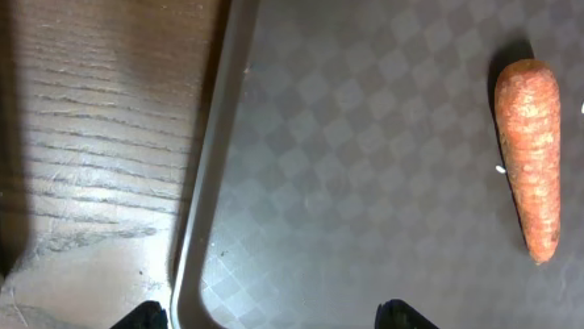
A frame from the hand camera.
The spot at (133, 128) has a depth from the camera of 17.6 centimetres.
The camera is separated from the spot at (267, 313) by 22.5 centimetres.
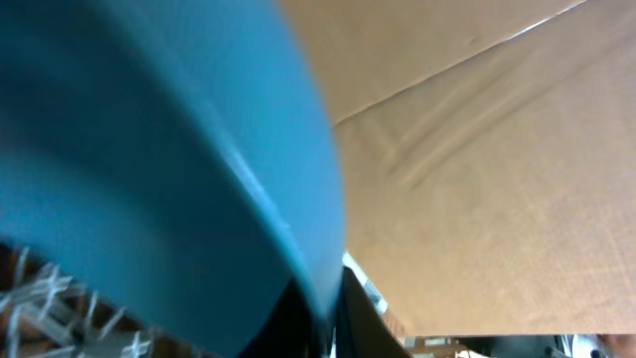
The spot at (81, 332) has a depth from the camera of 20.9 centimetres.
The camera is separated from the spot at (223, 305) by 13.2 centimetres.
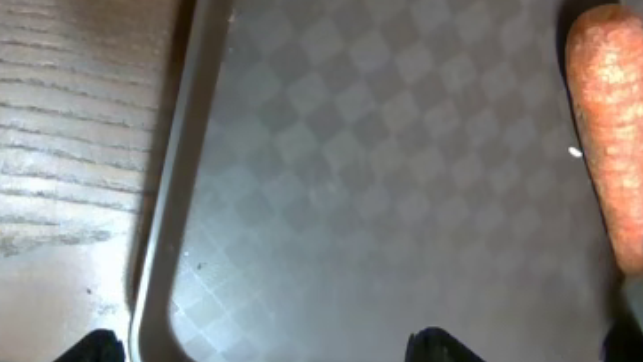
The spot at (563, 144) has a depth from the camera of 23.8 centimetres.
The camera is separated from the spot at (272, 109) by 19.2 centimetres.
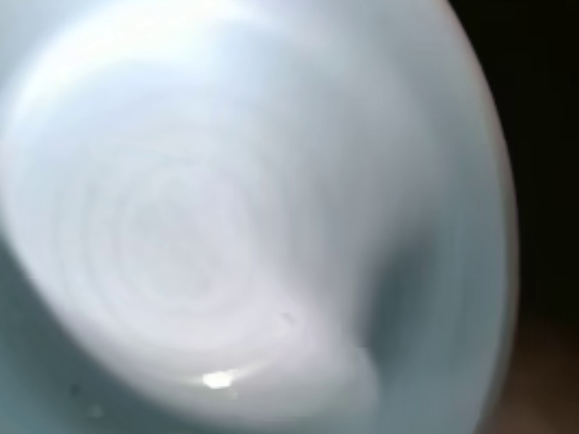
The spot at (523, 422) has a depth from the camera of 12.6 centimetres.
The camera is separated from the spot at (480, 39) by 12.6 centimetres.
